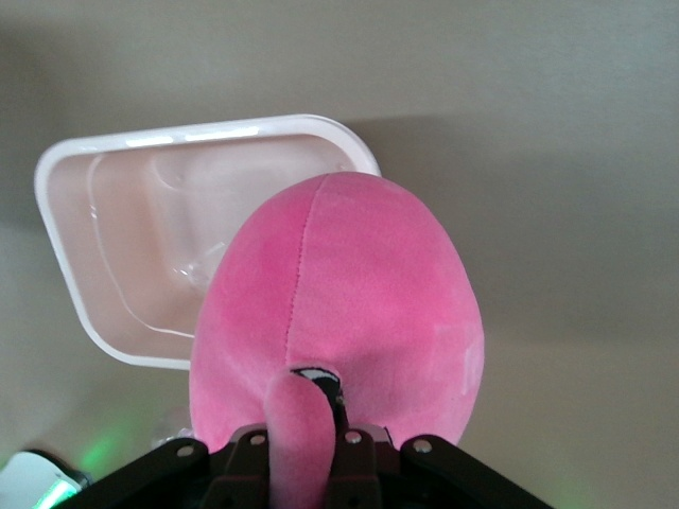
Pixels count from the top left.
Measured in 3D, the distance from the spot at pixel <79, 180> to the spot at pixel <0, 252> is 31.8 cm.
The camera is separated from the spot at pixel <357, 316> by 16.6 cm.
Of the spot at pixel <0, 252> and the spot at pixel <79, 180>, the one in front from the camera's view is the spot at pixel <79, 180>.
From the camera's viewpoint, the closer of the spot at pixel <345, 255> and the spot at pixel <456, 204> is the spot at pixel <345, 255>.
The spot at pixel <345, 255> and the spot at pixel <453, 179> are 28.9 cm apart.
